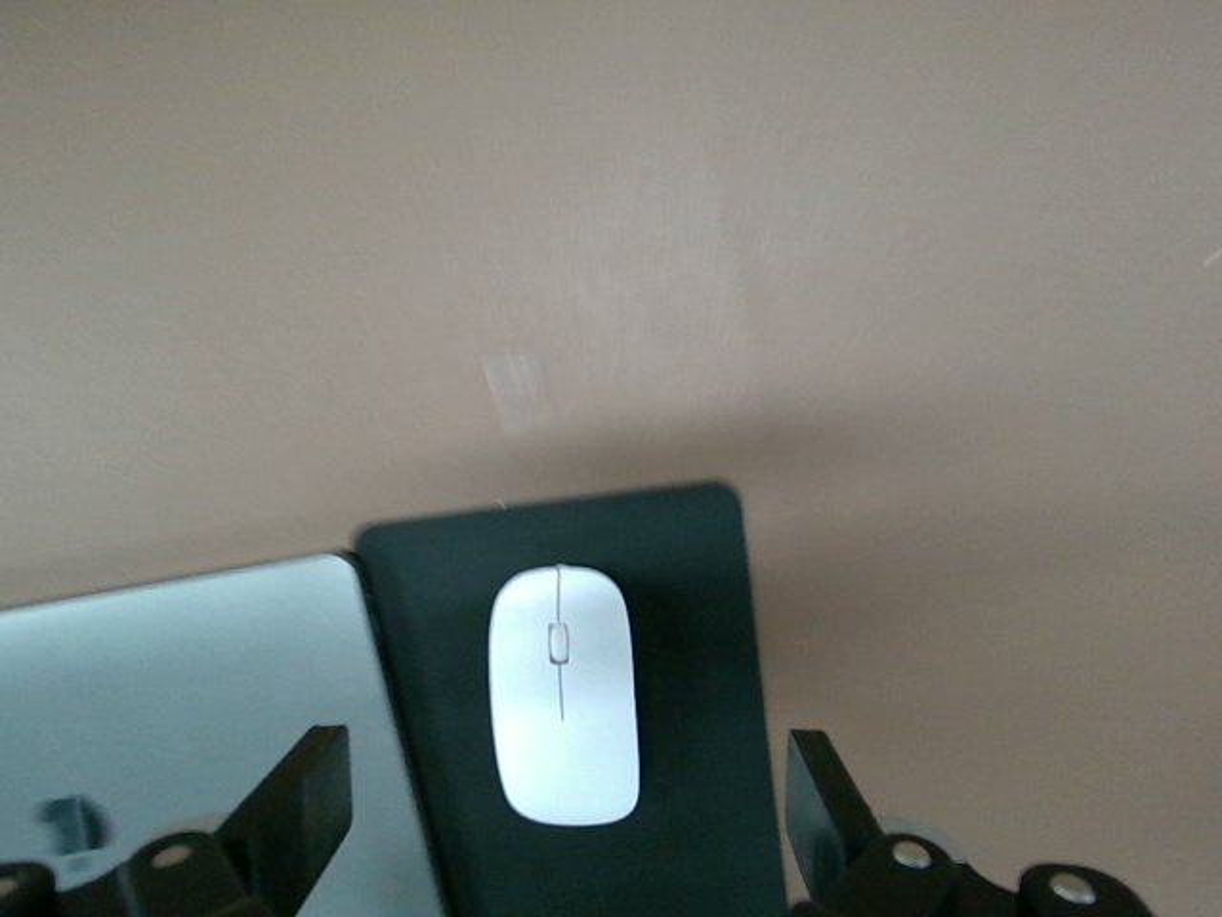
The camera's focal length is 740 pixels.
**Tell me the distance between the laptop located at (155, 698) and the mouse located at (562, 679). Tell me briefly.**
The distance separating the laptop located at (155, 698) and the mouse located at (562, 679) is roughly 174mm.

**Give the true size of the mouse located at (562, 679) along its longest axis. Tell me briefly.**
Based on the photo, the length of the mouse located at (562, 679) is estimated at 114mm.

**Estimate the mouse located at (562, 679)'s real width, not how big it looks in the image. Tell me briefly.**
The width of the mouse located at (562, 679) is 59mm.

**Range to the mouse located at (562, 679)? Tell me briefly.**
The depth of the mouse located at (562, 679) is 298mm.

